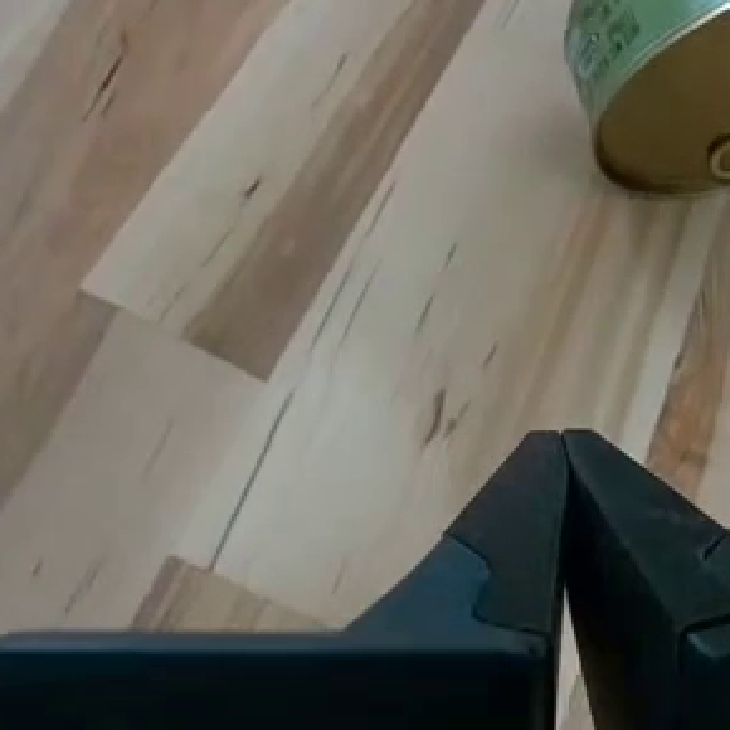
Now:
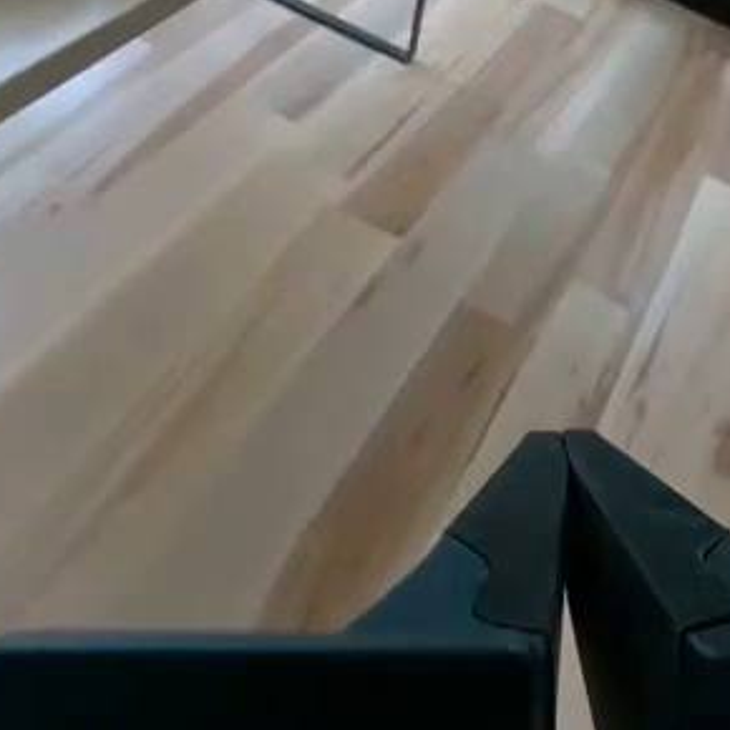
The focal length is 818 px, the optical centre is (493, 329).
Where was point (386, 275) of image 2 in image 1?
out of view
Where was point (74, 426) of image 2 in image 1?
out of view
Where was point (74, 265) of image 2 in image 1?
out of view
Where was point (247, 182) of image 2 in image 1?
out of view
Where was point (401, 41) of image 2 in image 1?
out of view
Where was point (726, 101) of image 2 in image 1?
out of view
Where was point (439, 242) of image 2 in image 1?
out of view
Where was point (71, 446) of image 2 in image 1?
out of view
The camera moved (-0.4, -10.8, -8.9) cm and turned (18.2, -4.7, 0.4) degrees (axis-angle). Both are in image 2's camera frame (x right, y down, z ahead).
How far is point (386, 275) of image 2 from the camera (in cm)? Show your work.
Same point in image 1: out of view, so can't triangulate
Estimated depth ~ 41.5 cm
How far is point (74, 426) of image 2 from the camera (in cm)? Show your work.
Same point in image 1: out of view, so can't triangulate
Estimated depth ~ 32.6 cm
